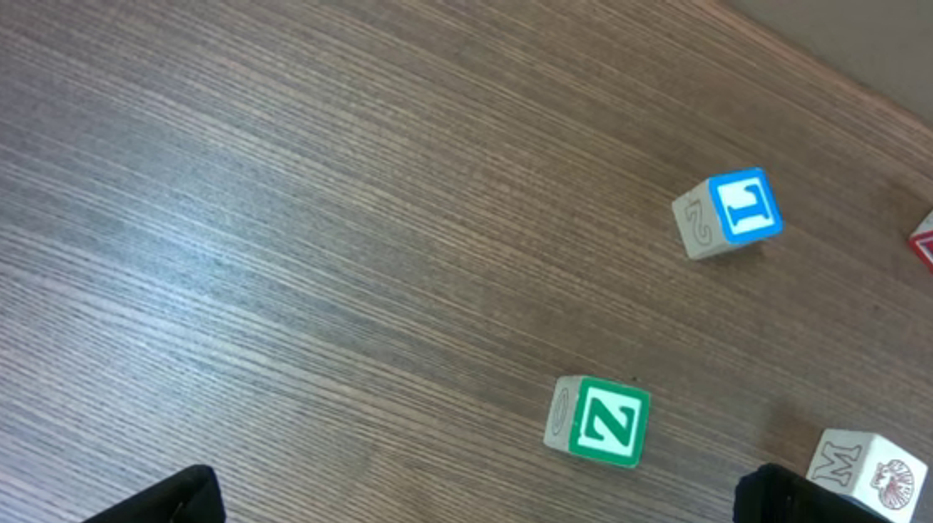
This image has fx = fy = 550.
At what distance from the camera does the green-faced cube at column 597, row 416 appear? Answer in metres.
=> 0.208 metres
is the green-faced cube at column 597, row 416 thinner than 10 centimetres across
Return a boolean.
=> true
